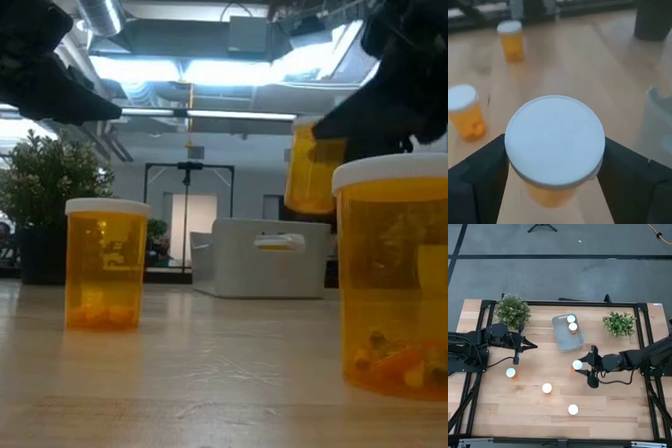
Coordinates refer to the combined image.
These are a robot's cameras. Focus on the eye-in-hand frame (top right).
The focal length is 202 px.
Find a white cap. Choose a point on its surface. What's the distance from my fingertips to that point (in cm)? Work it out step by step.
Where the fingertips would meet: at (551, 146), depth ~ 10.9 cm
White cap: at (554, 140), depth ~ 9.3 cm
Forward = object depth - fingertip depth = 9.3 - 10.9 = -1.6 cm
Right of the fingertips ~ 0.0 cm
Down from the fingertips ~ -0.5 cm
Distance = sqrt(forward**2 + right**2 + down**2) = sqrt((-1.6)**2 + 0.0**2 + (-0.5)**2) = 1.7 cm
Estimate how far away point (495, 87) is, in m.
0.35
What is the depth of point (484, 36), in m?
0.50
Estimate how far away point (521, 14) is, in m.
0.51
